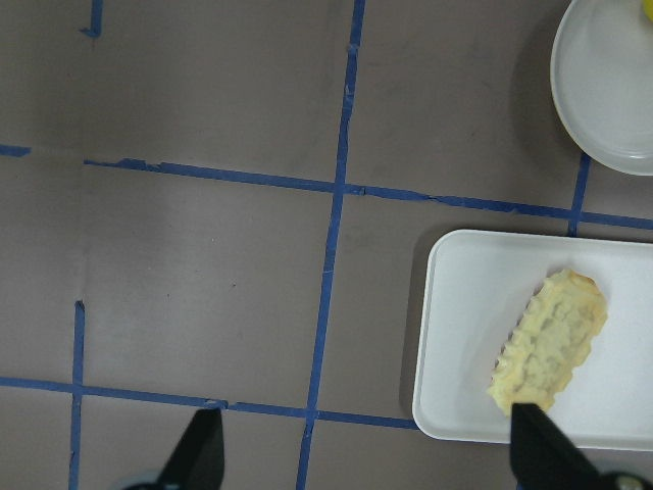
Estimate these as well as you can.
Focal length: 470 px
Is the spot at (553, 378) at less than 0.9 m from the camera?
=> Yes
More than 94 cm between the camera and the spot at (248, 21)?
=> No
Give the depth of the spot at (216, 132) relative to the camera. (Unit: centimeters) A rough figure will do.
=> 46 cm
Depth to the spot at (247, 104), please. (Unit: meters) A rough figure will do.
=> 0.46 m
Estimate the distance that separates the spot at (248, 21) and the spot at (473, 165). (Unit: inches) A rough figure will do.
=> 10 in
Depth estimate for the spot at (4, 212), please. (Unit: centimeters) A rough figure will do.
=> 47 cm
